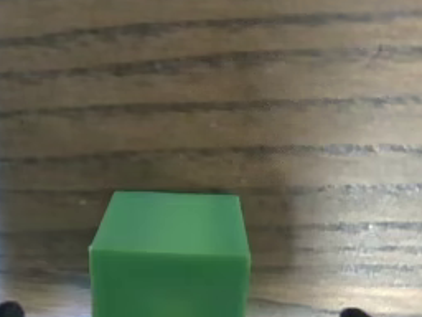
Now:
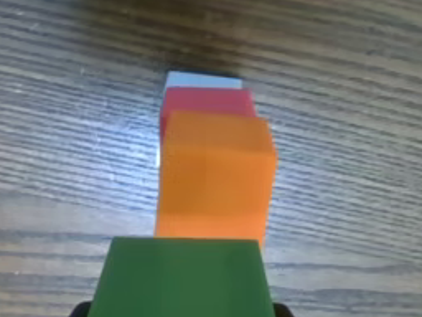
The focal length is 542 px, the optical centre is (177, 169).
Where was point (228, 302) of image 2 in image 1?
on the gripper
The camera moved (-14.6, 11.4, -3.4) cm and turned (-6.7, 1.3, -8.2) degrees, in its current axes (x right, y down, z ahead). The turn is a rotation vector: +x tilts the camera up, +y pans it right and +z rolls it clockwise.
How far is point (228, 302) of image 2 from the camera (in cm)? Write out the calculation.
Same point in image 1: it moves with the camera, so can't triangulate
Estimated depth ≈ 8.0 cm
